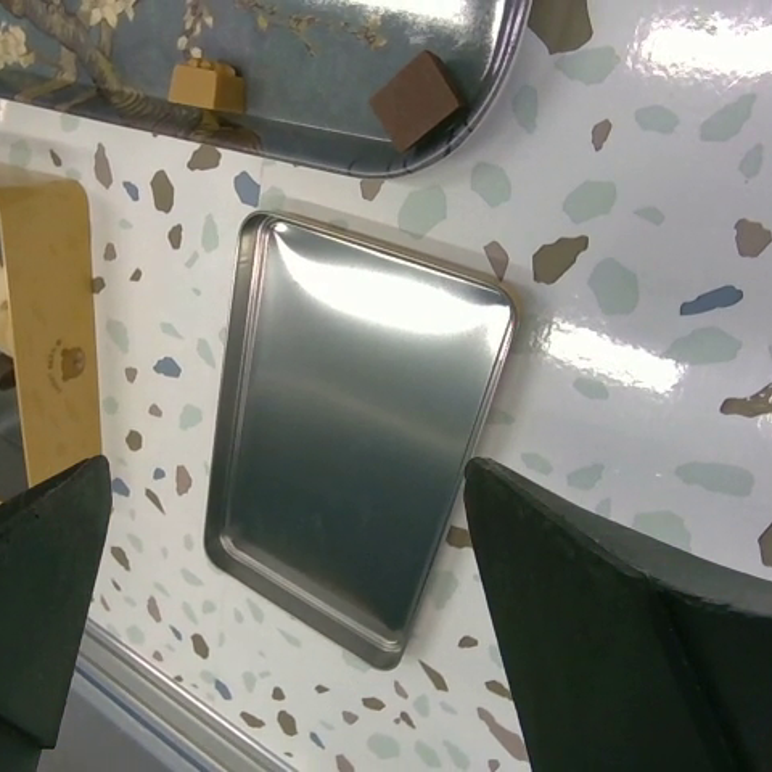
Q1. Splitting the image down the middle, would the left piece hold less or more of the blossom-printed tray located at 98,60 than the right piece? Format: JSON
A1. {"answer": "more"}

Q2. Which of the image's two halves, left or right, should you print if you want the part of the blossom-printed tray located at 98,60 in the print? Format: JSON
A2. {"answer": "left"}

